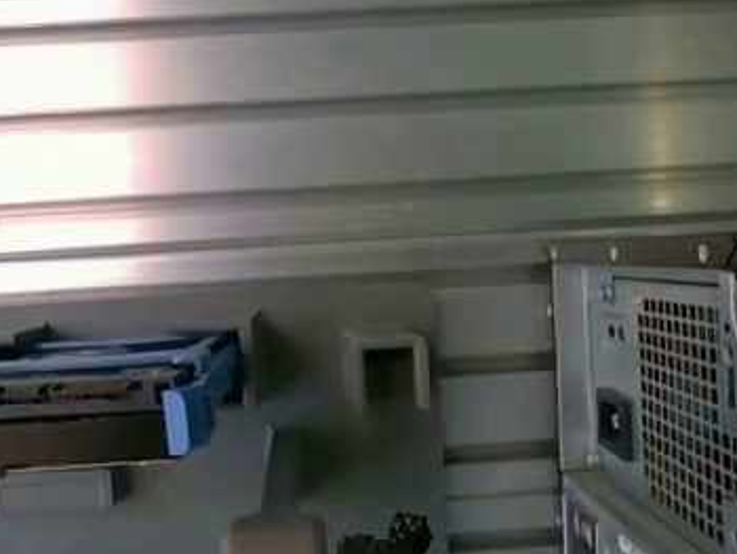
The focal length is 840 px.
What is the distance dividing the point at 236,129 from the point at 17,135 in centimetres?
9.8

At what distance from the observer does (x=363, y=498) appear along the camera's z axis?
1.219 feet

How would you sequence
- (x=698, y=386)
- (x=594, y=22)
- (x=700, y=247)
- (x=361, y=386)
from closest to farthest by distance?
1. (x=700, y=247)
2. (x=698, y=386)
3. (x=361, y=386)
4. (x=594, y=22)

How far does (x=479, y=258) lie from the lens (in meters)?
0.38

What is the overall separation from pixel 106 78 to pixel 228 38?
58mm

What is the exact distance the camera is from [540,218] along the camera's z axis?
38.1 centimetres

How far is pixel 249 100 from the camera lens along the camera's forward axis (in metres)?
0.37

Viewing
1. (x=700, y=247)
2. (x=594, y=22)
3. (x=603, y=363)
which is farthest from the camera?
(x=594, y=22)

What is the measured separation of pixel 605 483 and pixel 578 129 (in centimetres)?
15.5

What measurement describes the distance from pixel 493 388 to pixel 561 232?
0.08 meters

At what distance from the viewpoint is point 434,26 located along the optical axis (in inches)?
14.72

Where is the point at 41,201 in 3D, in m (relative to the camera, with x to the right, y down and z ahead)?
(-0.146, -0.034, 0.364)

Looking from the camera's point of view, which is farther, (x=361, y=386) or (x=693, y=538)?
(x=361, y=386)

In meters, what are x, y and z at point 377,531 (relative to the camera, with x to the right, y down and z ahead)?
(0.004, 0.112, 0.371)

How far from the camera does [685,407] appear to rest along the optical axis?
0.28 metres

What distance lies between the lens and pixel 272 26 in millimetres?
368

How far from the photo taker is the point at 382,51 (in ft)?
1.22

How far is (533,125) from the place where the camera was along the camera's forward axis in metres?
0.38

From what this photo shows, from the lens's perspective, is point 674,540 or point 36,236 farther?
point 36,236

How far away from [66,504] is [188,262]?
116mm

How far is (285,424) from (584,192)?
0.17 metres

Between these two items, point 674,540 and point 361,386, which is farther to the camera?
point 361,386

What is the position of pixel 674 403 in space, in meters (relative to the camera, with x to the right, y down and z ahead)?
(0.104, 0.043, 0.290)
